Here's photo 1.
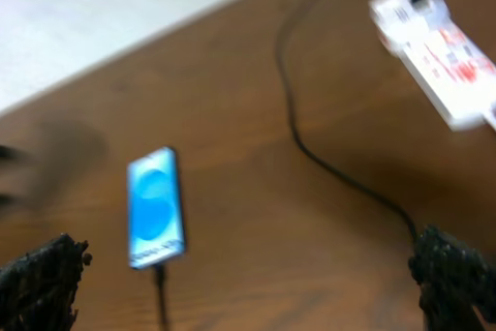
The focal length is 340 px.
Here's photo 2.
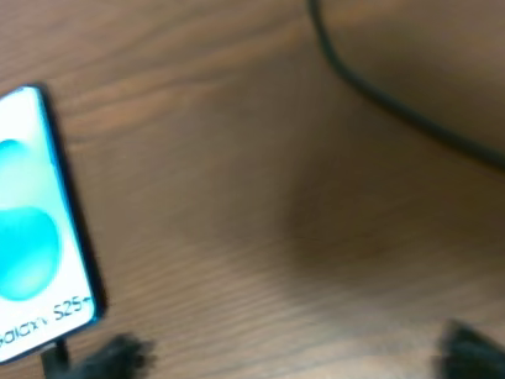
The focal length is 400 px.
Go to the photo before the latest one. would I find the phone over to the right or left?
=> left
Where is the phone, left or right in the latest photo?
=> left
